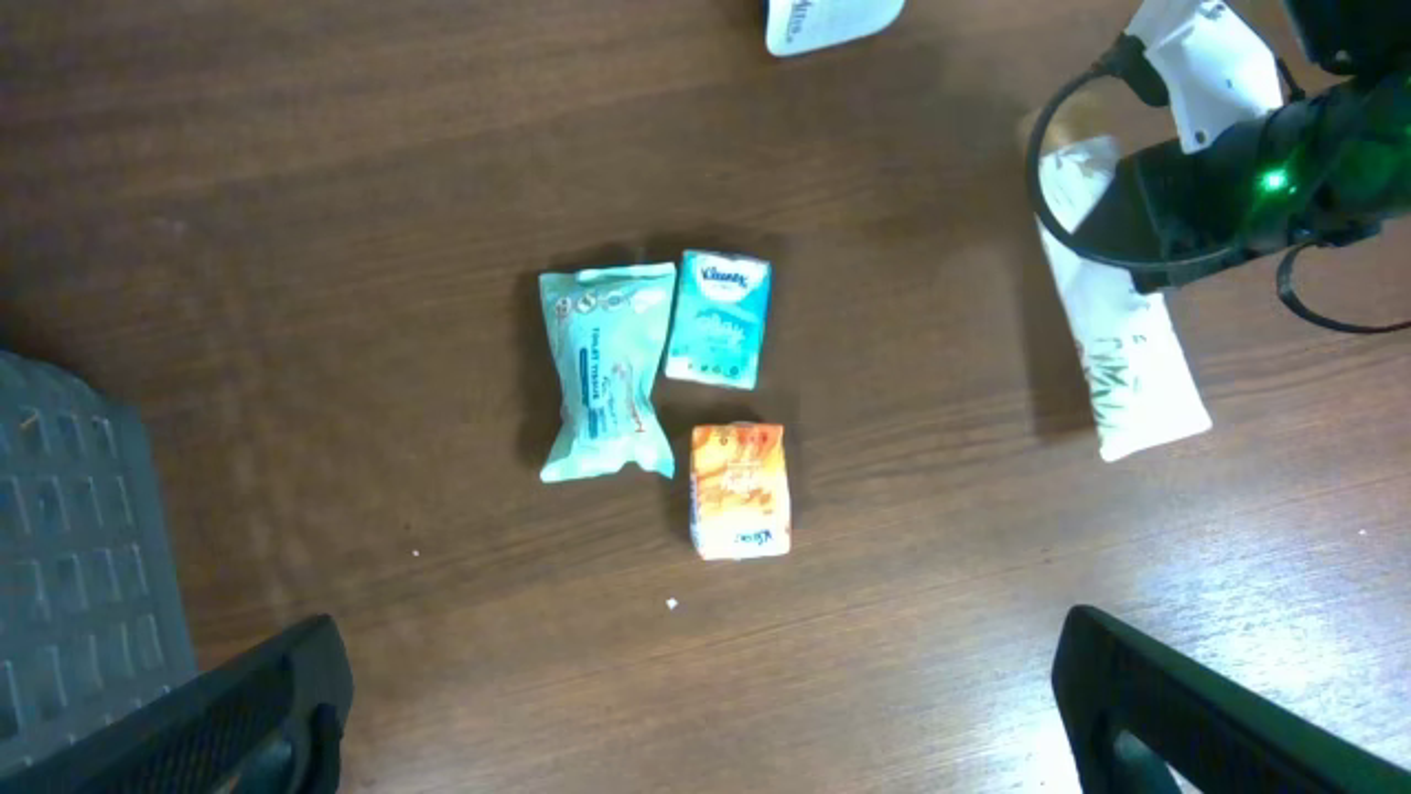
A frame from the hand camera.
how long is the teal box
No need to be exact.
7 cm.
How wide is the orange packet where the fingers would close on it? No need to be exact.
6 cm.
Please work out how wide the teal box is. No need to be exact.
5 cm.
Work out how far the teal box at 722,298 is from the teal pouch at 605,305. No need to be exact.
7 cm.
